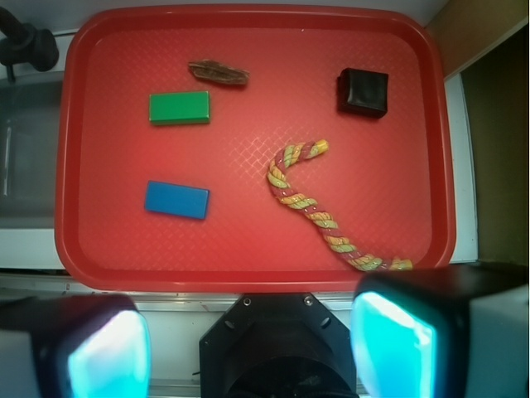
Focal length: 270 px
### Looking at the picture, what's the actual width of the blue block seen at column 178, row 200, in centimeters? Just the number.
2.8

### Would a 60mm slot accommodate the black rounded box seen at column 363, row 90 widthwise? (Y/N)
Y.

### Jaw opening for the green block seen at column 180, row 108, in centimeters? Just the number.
3.0

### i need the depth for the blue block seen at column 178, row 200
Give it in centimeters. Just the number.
25.7

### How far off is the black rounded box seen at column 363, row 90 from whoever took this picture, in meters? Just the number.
0.253

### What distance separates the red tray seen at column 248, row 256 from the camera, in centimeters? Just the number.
26.1

